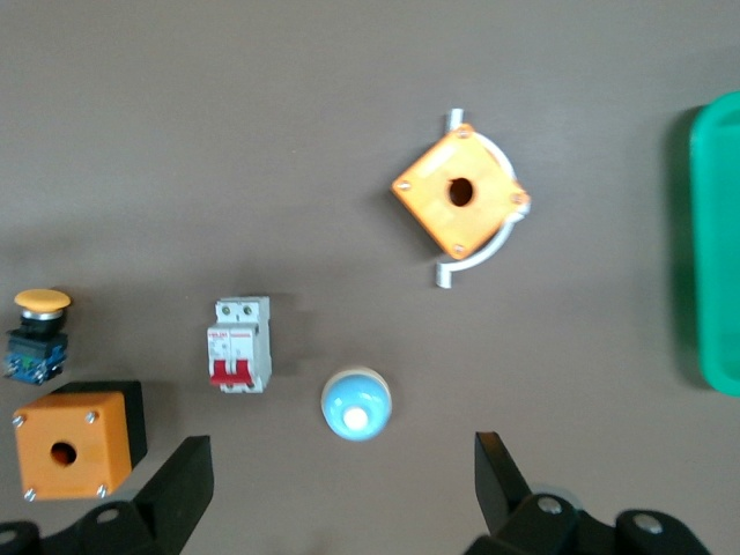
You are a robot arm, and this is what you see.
Swiping the circuit breaker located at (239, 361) toward the gripper: right or left, from the camera's view?

right

Starting from the centre of the picture, which direction leads away from the circuit breaker, right or left?

right

After a left-right mirror of this image, would the green tray located at (715, 133) sit in the left or right half?

left

